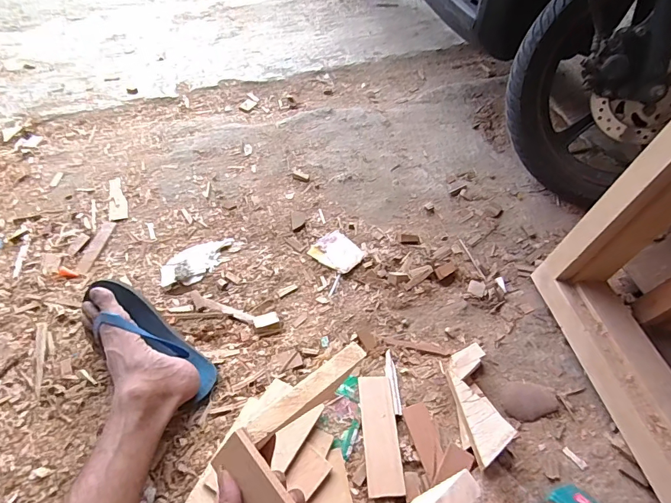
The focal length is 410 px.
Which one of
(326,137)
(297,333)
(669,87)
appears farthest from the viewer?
(326,137)

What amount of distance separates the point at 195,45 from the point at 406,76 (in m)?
0.690

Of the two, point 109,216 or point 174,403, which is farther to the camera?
point 109,216

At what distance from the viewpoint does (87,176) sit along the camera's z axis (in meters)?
0.929

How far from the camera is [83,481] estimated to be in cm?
46.0

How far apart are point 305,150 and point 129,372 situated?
2.104 ft

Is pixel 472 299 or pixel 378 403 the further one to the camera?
pixel 472 299

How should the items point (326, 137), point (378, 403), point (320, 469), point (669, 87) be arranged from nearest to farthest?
1. point (320, 469)
2. point (378, 403)
3. point (669, 87)
4. point (326, 137)

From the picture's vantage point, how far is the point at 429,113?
1116 mm

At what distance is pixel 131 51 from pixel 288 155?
0.736m

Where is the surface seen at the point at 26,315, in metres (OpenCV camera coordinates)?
(-0.542, 0.113, 0.716)

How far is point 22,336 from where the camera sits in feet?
2.262

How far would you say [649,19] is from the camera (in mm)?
733

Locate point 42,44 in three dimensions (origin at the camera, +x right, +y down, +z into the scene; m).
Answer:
(-0.942, -0.665, 1.312)

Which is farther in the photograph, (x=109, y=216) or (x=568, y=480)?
(x=109, y=216)

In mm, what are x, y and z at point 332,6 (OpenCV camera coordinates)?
(-11, -974, 1625)

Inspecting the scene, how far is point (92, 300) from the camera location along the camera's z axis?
637 mm

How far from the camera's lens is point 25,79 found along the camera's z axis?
1183 mm

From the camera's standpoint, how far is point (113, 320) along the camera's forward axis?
24.06 inches

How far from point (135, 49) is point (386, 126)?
86.3cm

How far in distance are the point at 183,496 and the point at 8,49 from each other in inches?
58.21

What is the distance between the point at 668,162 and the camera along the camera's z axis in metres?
0.567

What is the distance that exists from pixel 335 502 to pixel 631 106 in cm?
87.8
